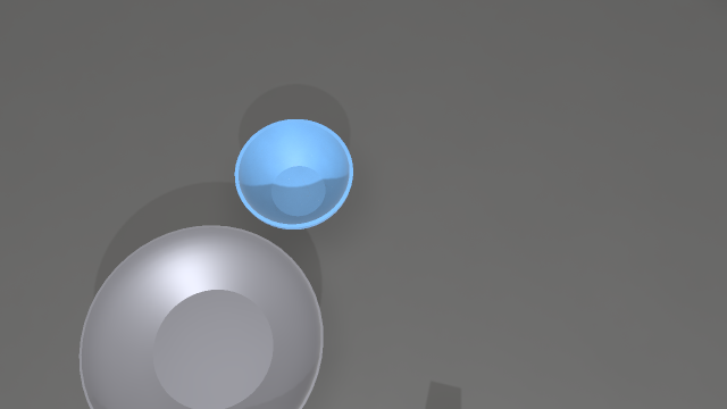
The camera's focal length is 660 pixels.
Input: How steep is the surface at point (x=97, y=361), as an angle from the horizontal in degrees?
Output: 53
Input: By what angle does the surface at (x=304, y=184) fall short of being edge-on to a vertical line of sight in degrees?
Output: 90
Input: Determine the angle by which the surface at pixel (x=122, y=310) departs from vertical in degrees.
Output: 47
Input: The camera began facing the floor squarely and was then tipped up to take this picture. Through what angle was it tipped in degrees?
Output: 20
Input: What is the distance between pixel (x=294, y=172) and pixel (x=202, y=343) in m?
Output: 0.150
